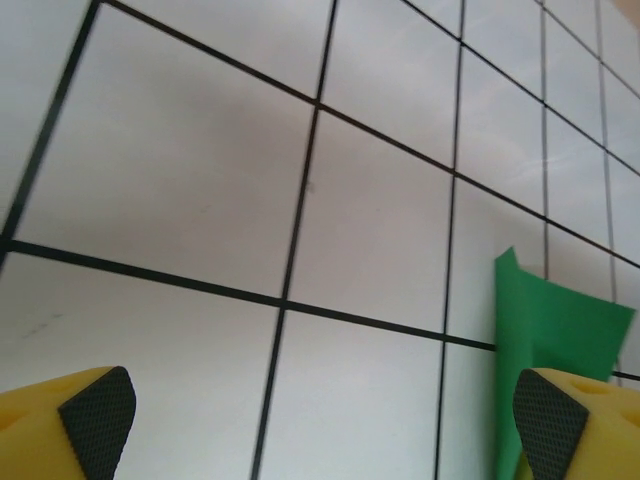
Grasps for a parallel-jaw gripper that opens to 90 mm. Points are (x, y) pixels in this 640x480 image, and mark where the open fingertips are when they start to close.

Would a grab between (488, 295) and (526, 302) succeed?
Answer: Yes

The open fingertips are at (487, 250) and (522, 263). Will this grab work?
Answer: Yes

